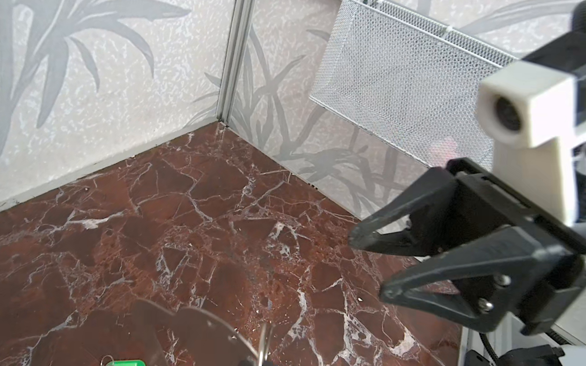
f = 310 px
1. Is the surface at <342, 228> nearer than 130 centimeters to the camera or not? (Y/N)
Y
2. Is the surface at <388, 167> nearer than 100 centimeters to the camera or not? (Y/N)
Y
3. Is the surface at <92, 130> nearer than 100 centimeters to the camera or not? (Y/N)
Y
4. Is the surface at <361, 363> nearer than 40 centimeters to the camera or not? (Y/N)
N
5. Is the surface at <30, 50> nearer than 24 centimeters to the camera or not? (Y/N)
N
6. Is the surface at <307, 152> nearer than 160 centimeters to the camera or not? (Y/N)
Y
